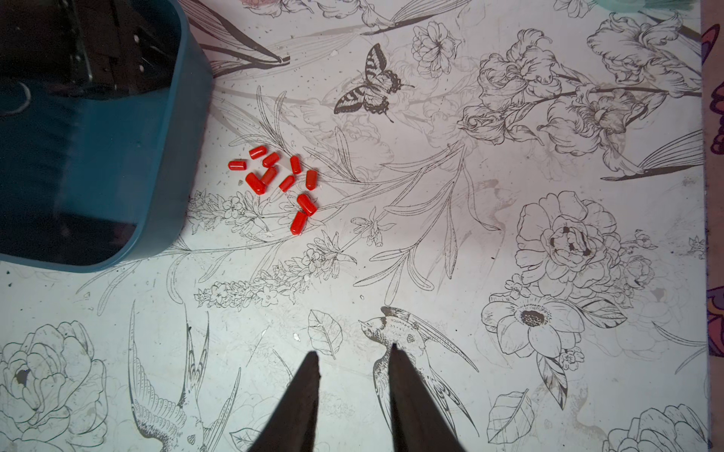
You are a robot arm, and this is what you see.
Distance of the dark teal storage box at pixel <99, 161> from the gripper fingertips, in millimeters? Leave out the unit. 359
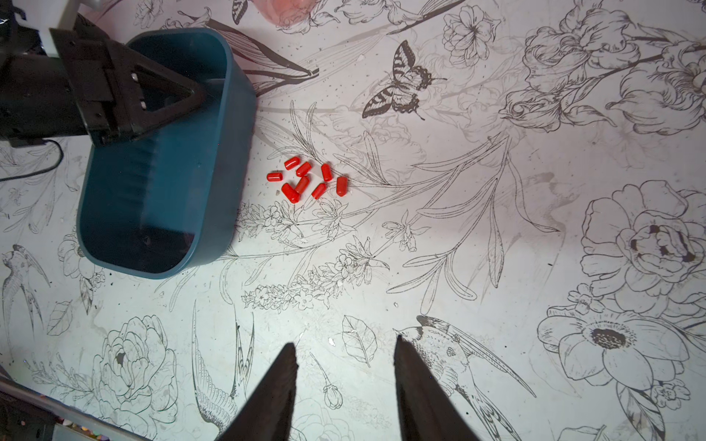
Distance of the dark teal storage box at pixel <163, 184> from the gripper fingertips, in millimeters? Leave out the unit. 350
